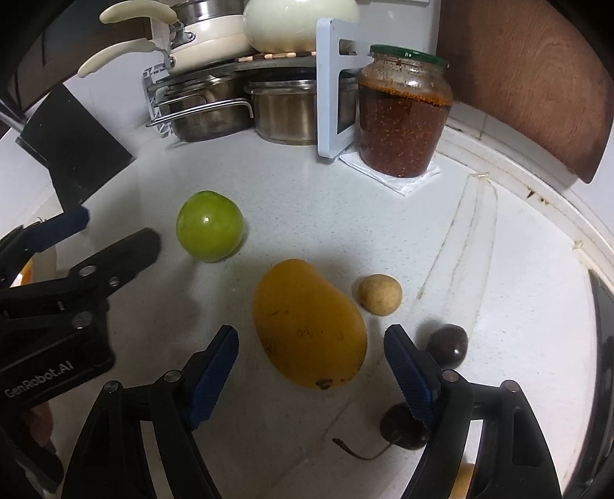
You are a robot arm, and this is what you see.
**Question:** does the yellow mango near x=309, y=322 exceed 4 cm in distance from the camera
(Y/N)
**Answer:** Y.

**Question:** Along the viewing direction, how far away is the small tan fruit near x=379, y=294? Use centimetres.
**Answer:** 13.1 cm.

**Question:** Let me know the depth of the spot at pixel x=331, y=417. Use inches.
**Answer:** 4.3 in.

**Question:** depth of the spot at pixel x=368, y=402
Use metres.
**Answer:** 0.113 m.

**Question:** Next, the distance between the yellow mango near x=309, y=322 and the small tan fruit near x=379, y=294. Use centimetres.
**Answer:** 5.2 cm.

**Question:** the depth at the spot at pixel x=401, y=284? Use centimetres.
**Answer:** 16.0 cm.

